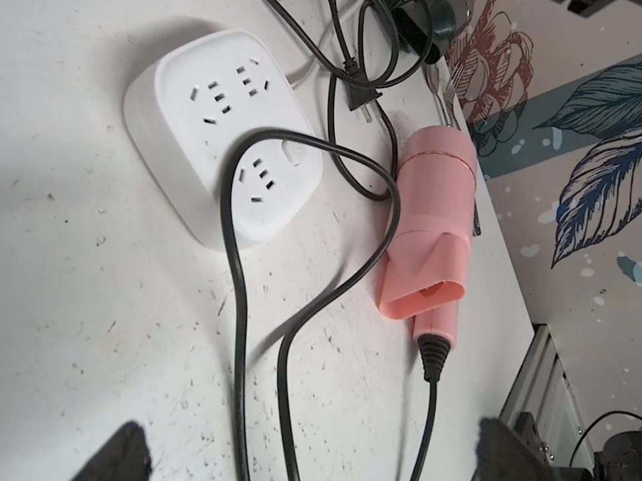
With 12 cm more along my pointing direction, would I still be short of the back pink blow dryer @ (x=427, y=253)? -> Yes.
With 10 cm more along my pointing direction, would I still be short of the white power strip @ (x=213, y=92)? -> Yes.
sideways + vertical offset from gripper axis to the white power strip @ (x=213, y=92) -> 1.8 in left / 1.2 in up.
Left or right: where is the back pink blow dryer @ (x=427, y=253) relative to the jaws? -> Right.
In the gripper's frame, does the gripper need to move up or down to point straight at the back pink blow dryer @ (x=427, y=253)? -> Down.
